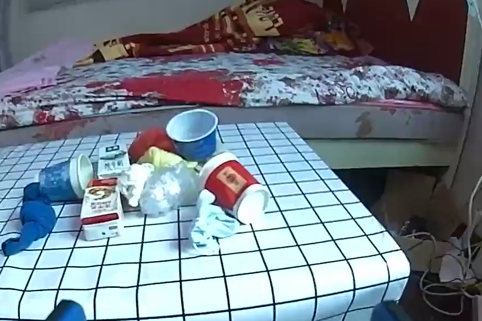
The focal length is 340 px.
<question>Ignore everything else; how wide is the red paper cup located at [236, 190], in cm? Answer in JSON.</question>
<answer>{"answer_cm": 5.7}</answer>
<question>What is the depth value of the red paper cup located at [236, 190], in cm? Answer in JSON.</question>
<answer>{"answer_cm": 41.3}</answer>
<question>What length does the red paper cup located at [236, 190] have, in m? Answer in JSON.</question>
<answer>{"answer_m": 0.100}</answer>
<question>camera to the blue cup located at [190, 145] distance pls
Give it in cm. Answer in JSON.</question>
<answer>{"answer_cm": 51.7}</answer>
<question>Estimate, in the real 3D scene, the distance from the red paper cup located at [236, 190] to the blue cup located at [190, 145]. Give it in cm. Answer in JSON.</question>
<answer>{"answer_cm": 14.5}</answer>
